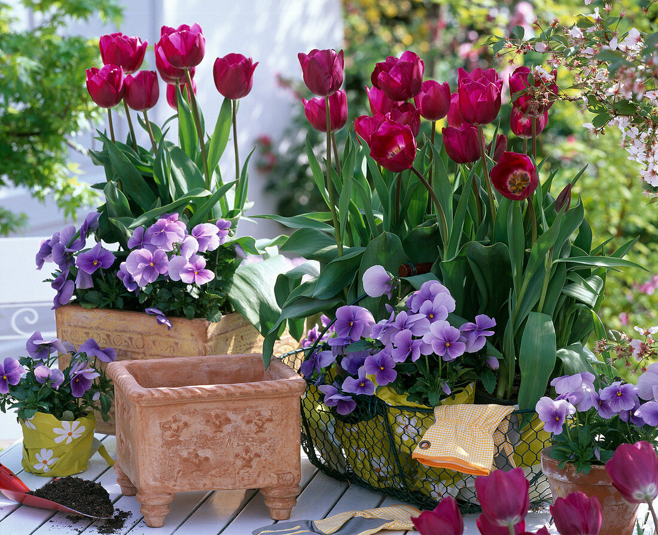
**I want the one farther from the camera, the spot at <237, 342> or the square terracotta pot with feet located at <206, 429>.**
spot at <237, 342>

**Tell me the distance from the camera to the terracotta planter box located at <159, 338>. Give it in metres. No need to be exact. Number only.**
1.6

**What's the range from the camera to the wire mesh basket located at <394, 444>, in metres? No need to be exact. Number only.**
1.4

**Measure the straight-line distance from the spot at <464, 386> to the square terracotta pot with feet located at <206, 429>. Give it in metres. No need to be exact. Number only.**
0.3

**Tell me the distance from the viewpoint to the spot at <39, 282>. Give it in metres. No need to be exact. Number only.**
2.1

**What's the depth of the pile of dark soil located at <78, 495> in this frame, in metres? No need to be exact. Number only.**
1.4

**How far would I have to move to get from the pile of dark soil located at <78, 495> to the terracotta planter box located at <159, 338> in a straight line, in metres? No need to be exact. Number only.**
0.3

